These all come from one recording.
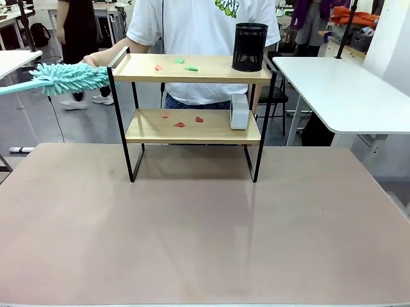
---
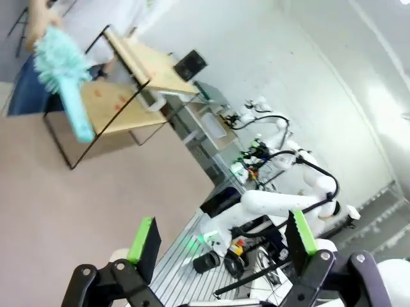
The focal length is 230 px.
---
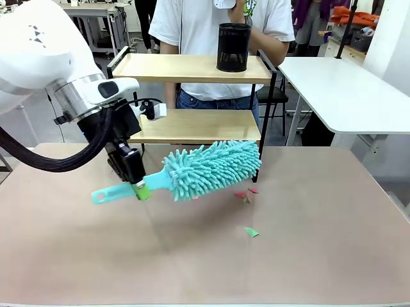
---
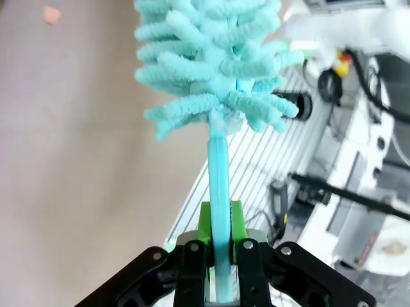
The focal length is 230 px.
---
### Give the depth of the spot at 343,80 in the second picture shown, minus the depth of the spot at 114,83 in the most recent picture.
2.79 m

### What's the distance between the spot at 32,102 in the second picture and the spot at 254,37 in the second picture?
around 3.49 m

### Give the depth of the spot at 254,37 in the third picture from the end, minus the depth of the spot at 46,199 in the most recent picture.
3.13 m

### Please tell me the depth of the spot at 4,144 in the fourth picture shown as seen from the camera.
around 0.21 m

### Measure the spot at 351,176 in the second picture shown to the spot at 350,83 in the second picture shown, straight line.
around 1.59 m

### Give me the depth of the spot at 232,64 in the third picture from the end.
around 3.60 m

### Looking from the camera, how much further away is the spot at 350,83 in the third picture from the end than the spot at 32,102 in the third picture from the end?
around 2.15 m

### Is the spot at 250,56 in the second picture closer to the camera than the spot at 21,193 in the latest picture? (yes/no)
no

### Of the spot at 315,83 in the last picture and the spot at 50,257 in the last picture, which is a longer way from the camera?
the spot at 315,83 in the last picture

